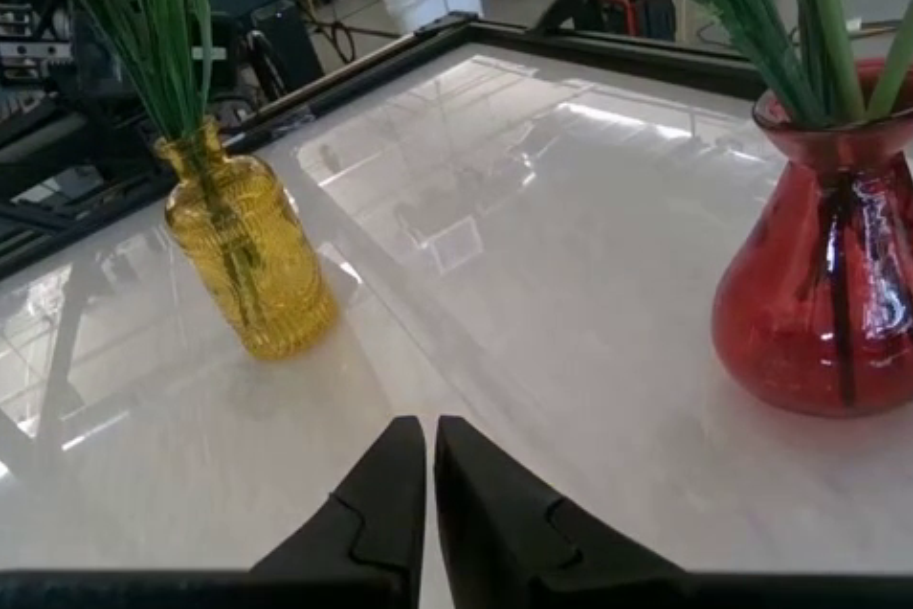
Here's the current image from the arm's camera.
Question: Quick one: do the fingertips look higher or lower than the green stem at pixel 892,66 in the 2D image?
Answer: lower

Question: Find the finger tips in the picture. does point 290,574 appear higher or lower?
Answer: lower

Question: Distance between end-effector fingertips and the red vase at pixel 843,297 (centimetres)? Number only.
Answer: 15.2

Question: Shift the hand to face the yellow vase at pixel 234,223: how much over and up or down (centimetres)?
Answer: left: 7.7, up: 0.3

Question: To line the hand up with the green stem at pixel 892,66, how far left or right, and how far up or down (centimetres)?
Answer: right: 12.8, up: 6.7

